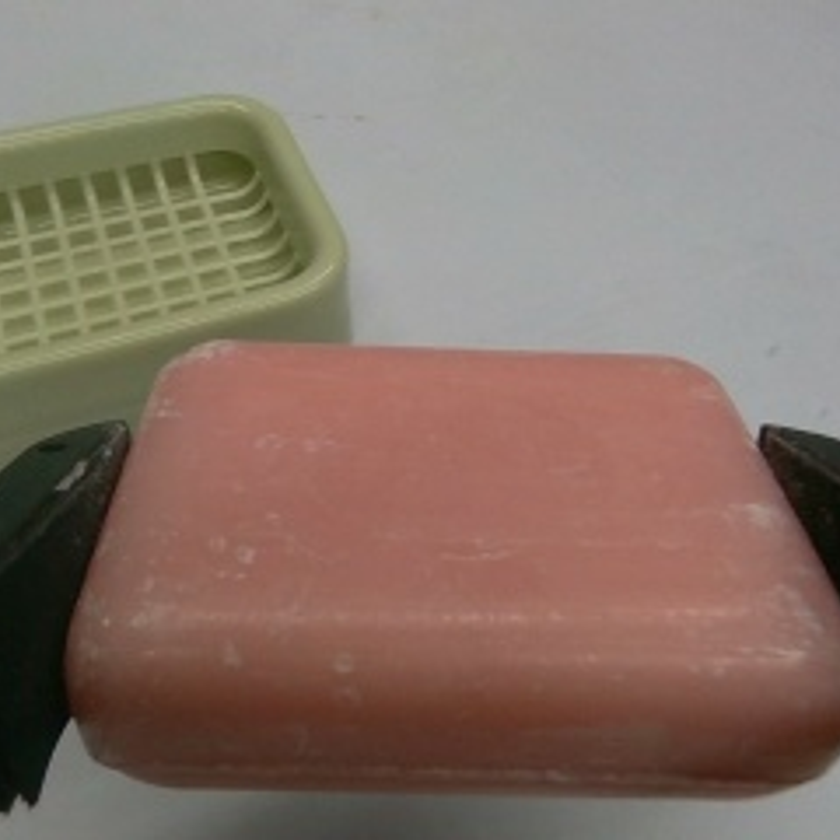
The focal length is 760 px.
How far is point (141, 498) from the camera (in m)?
0.078
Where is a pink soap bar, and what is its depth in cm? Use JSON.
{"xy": [460, 582], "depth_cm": 7.1}
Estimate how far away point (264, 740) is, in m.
0.067
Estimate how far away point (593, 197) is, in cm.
24.6
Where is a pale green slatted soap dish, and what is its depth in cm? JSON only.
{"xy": [33, 257], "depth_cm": 19.7}
